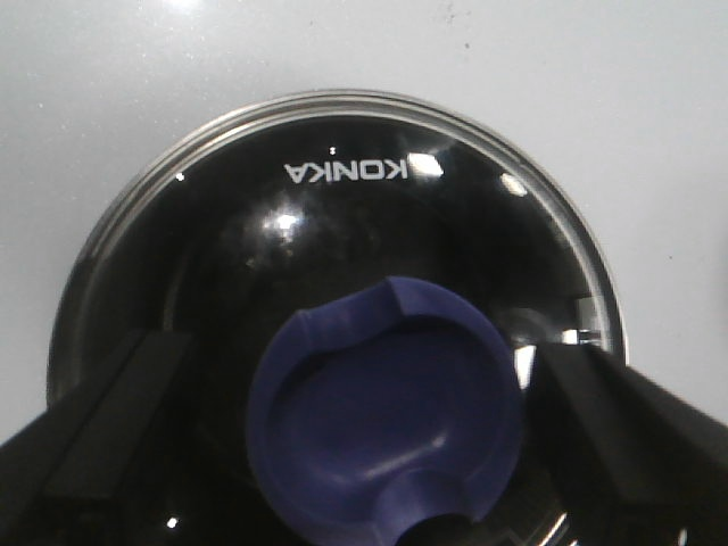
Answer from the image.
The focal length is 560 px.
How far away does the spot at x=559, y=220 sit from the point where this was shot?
173 mm.
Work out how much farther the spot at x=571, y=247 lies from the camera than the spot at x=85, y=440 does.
94 mm.
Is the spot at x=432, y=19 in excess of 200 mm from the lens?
Yes.
